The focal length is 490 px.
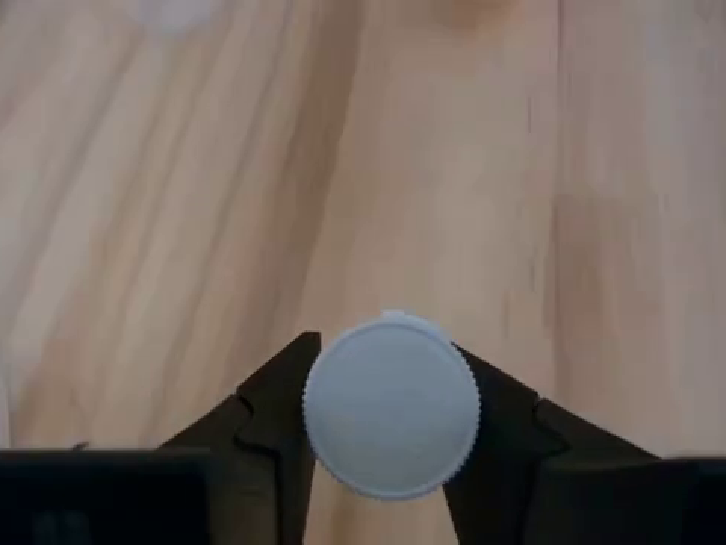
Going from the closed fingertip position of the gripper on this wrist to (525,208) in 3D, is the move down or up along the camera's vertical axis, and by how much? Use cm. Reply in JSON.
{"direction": "up", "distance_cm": 5.1}

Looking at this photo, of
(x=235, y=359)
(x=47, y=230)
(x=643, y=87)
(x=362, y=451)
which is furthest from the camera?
(x=643, y=87)

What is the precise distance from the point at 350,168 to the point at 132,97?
5.64 inches

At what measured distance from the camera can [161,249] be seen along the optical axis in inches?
9.46

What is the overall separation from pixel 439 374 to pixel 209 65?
279 millimetres

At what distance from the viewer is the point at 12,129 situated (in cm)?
27.9

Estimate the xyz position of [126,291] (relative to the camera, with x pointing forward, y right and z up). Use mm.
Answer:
(231, -115, -9)

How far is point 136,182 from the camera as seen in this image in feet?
0.85

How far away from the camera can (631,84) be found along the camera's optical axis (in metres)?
0.27

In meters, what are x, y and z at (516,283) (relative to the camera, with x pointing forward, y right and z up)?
(0.225, 0.069, -0.005)

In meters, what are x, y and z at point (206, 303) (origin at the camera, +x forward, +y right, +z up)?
(0.227, -0.074, -0.015)

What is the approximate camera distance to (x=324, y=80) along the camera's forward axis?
0.28 metres

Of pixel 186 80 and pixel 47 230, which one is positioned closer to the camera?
pixel 47 230

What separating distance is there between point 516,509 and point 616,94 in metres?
0.26

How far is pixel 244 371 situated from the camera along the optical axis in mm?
213

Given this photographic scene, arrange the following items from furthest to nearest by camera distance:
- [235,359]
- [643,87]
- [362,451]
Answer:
[643,87] > [235,359] > [362,451]

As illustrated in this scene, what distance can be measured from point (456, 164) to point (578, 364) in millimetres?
112

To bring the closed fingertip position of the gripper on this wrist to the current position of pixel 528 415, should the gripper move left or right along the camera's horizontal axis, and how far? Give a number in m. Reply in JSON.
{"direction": "right", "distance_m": 0.020}

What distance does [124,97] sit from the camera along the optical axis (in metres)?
0.28

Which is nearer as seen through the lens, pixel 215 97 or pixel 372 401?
pixel 372 401

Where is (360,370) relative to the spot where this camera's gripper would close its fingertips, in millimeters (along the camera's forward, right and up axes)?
(-35, -4, 5)

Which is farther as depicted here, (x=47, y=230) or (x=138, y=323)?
(x=47, y=230)

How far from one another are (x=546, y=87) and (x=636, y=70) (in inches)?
1.94

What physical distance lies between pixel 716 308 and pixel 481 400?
0.19 metres

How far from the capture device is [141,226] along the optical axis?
0.25 m

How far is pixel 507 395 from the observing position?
7.7 cm

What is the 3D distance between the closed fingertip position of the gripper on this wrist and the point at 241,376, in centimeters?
12.0
